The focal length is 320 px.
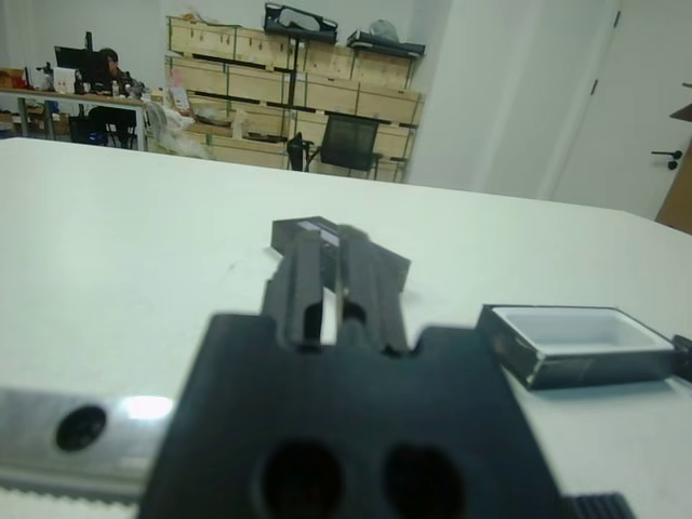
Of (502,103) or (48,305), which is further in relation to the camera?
(502,103)

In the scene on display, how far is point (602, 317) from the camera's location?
0.193m

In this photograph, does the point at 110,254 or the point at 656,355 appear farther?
the point at 110,254

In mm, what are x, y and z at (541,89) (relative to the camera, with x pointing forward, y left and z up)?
(2233, -1492, 1222)

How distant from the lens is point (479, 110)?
2312 millimetres

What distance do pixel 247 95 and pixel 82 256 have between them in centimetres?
271.7

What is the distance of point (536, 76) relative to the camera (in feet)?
7.220

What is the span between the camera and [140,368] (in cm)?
14.8

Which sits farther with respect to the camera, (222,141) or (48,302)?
(222,141)

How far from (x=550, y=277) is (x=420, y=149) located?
2.376 meters

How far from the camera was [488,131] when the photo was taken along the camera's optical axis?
2.363 metres

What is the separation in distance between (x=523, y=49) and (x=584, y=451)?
2798 mm

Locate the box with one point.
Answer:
(573, 341)

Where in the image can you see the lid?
(308, 227)

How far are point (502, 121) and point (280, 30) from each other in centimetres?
178.4

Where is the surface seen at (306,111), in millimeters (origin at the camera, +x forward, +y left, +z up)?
(2597, 193, 1223)

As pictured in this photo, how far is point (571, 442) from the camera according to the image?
0.135 metres

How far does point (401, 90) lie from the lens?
258.4cm

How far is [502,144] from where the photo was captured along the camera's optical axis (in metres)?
2.390
